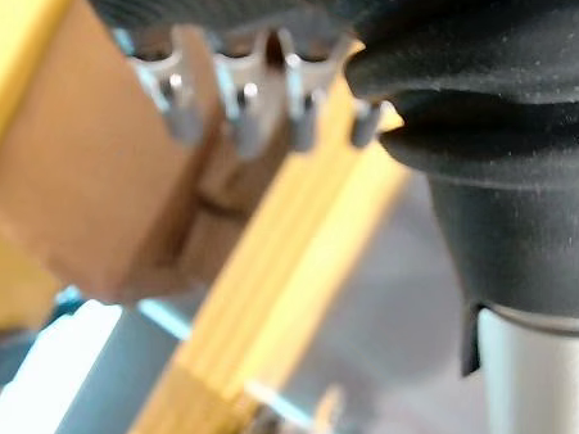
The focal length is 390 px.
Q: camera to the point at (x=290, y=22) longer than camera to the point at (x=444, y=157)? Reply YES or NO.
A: YES
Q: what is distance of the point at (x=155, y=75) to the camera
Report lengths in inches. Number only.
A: 5.0
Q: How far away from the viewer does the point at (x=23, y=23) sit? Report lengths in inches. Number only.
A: 18.8
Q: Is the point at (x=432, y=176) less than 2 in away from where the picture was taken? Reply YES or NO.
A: NO
